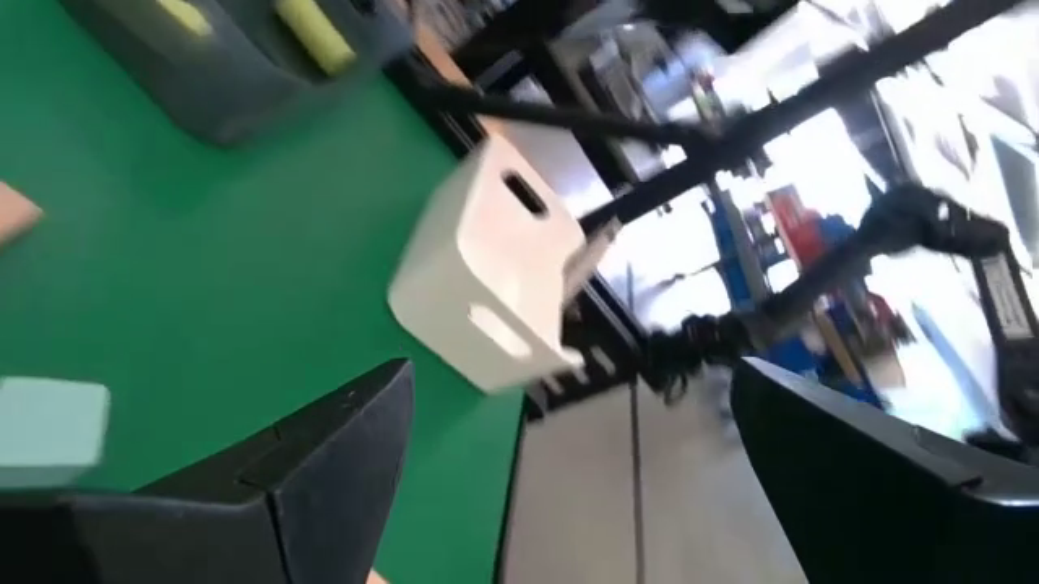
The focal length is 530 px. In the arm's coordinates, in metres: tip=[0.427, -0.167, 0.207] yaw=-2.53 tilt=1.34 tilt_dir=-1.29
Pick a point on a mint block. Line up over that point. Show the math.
Mint block: at (49, 430)
Where the gripper would land: below the image
Offset right in the image ~ -0.051 m
Offset up in the image ~ 0.031 m
Image right, in the arm's axes = (cos(yaw), sin(yaw)) = (cos(-2.53), sin(-2.53)) = (-0.819, -0.574)
Image up, in the arm's axes = (-sin(yaw), cos(yaw)) = (0.574, -0.819)
Move = offset right * image right + offset up * image up = -0.051 * (-0.819, -0.574) + 0.031 * (0.574, -0.819) = (0.060, 0.004) m
Target = tip + move = (0.427, -0.167) + (0.060, 0.004) = (0.487, -0.163) m
Length of the move = sqrt(0.060**2 + 0.004**2) = 0.060 m
Lined up before moving (within 0.02 m)? 0.060 >= 0.02, so no
